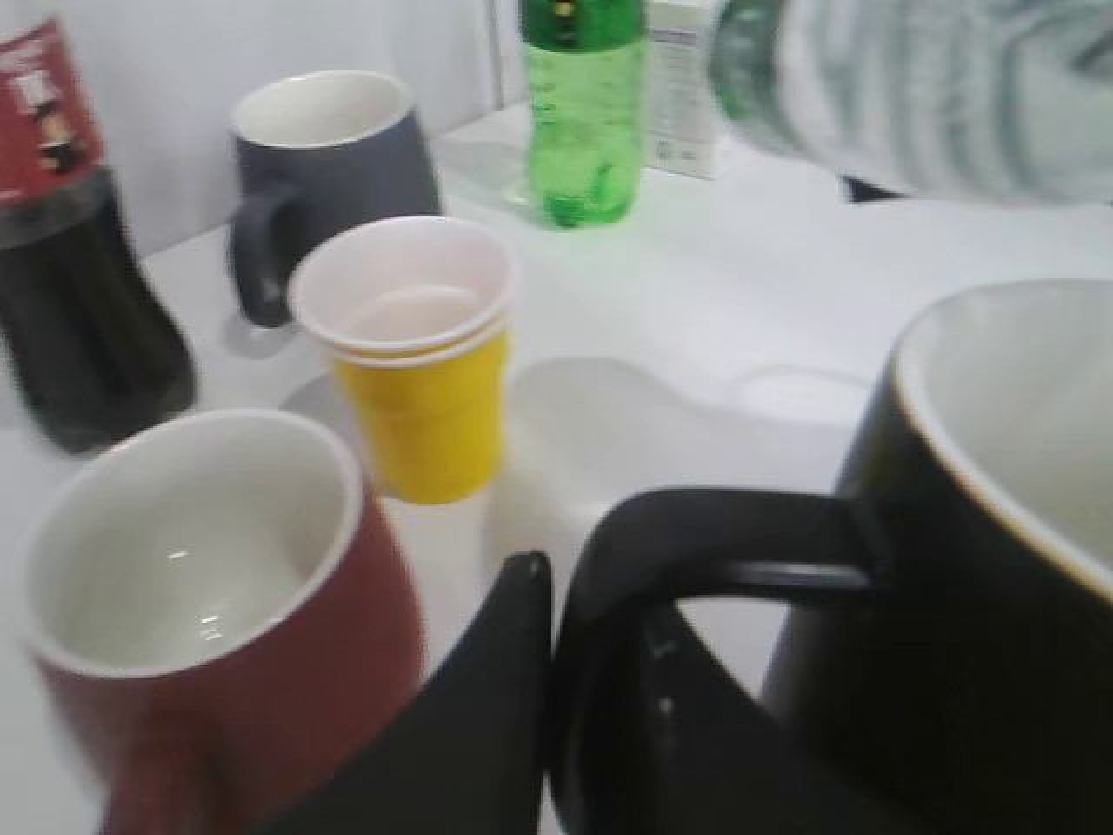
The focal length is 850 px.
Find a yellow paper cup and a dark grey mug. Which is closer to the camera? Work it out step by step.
Yellow paper cup: pixel (419, 373), depth ≈ 26.1 cm
Dark grey mug: pixel (333, 157), depth ≈ 36.2 cm
Comparison: 26.1 < 36.2
Answer: yellow paper cup
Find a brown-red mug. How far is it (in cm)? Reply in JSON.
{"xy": [193, 609], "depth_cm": 25.5}
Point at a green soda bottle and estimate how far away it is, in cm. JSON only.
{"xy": [583, 96], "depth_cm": 41.0}
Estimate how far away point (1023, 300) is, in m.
0.110
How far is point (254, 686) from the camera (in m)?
0.185
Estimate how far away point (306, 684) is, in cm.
19.4
